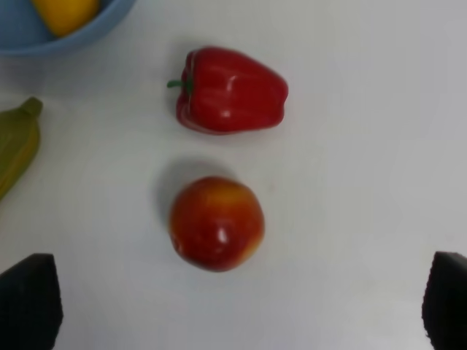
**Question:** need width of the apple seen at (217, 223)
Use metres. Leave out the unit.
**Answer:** 0.074

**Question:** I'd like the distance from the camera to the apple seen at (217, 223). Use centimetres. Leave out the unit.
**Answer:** 31.9

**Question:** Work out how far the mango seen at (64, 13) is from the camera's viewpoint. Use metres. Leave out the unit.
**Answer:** 0.346

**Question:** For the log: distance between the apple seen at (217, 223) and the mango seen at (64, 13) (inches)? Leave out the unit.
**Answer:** 8.0

